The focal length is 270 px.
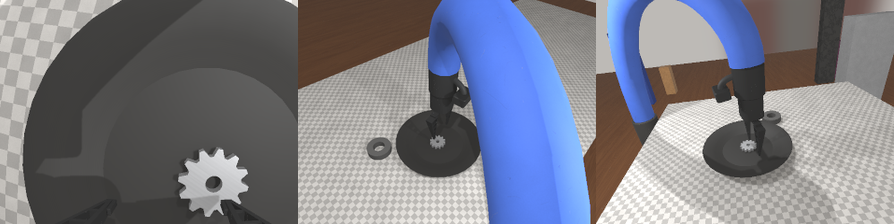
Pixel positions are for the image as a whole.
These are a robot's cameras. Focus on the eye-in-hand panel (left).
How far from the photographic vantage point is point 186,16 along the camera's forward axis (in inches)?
6.29

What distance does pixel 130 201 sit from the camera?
7.08 inches

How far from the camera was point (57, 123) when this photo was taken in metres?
0.171

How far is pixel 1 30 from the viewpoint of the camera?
0.191 metres

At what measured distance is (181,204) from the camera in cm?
17.6

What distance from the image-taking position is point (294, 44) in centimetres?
15.3

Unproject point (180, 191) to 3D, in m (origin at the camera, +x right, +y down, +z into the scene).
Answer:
(0.020, 0.052, 0.173)

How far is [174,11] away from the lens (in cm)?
15.9

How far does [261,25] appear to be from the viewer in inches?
6.09

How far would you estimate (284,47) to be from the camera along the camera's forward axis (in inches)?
6.12
